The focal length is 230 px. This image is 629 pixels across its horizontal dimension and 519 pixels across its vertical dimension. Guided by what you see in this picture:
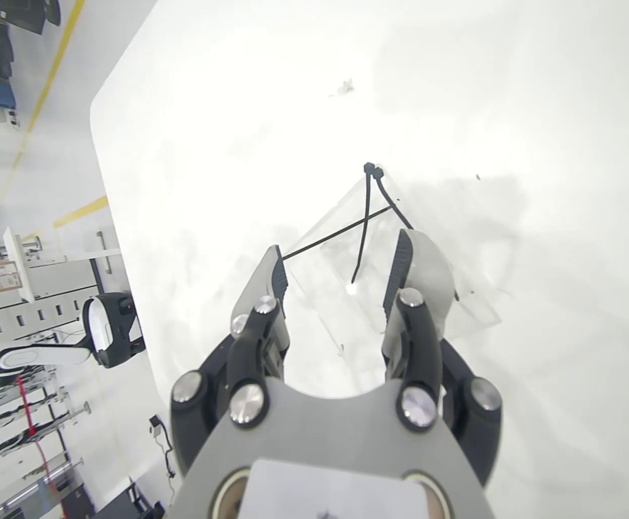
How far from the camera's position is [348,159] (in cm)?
16.0

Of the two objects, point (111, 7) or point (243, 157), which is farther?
point (111, 7)

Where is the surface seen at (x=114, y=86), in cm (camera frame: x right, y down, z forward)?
(-30.5, -26.8, 35.9)

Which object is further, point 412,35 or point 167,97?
point 167,97

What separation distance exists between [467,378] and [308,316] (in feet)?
0.529

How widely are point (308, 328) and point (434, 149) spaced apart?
0.181 metres

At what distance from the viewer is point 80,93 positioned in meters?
2.258

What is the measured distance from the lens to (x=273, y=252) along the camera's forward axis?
0.389 feet

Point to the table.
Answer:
(244, 122)

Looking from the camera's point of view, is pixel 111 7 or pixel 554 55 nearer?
pixel 554 55

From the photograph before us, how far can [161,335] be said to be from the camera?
430 mm

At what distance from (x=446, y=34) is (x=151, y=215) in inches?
16.27

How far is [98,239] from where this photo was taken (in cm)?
276.4

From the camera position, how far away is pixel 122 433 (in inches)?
141.34

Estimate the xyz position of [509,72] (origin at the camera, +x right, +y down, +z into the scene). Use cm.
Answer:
(9.9, -9.5, 9.9)

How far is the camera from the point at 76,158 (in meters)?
2.634

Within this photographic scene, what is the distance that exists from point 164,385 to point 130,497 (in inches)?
209.91

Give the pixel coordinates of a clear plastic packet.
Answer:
(330, 284)

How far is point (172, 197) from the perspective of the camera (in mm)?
321
